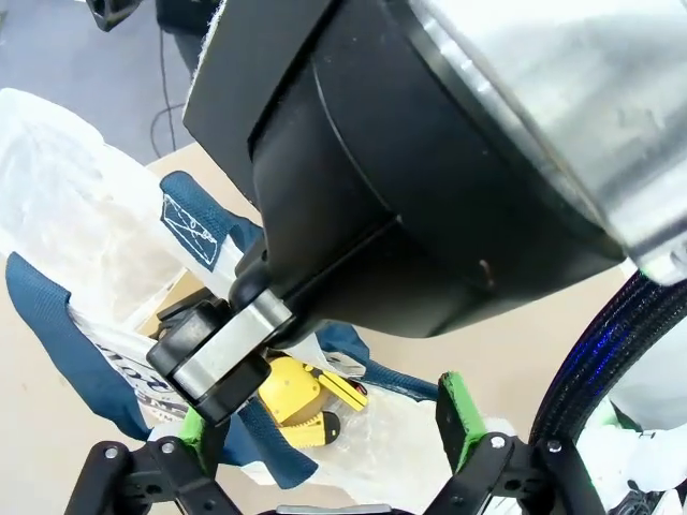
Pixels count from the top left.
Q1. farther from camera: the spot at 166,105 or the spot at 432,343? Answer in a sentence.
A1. Between the spot at 166,105 and the spot at 432,343, the object deeper in the scene is the spot at 166,105.

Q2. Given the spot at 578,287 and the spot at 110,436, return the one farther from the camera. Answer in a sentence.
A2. Of the spot at 578,287 and the spot at 110,436, the more distant from the viewpoint is the spot at 578,287.

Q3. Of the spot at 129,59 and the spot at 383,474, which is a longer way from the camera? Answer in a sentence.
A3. Between the spot at 383,474 and the spot at 129,59, the one that lies farther from the camera is the spot at 129,59.

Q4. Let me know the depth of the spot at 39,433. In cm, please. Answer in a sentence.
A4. The z-distance from the camera to the spot at 39,433 is 33.1 centimeters.

